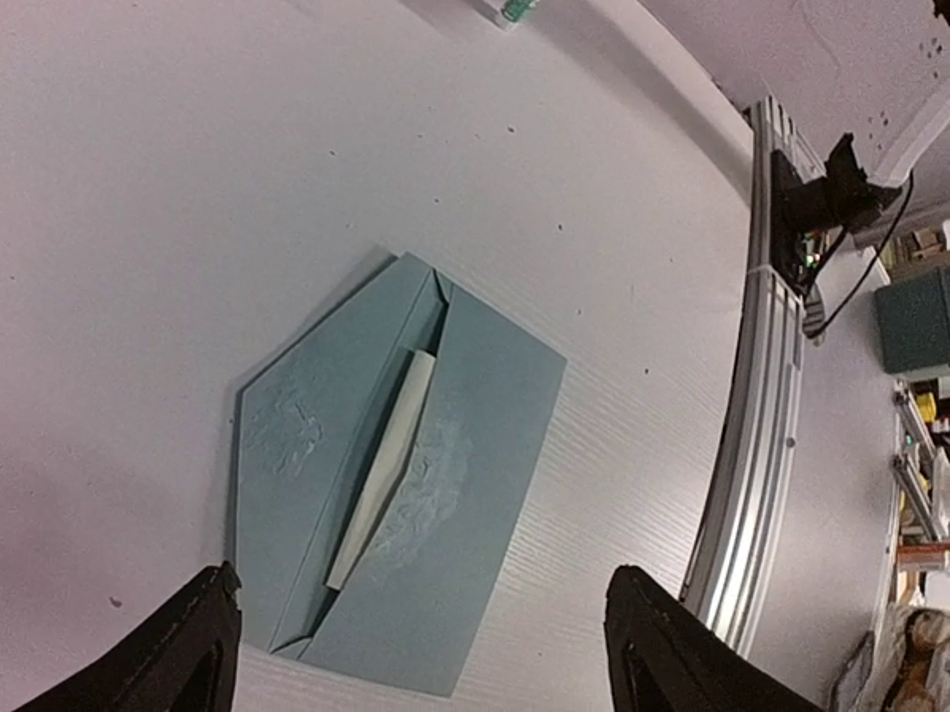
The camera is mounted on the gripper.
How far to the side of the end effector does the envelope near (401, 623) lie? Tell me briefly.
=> 0.5 in to the left or so.
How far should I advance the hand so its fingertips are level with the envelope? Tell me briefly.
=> 3.9 in ahead.
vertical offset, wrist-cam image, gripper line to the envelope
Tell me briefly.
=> Estimate: 6.4 in down.
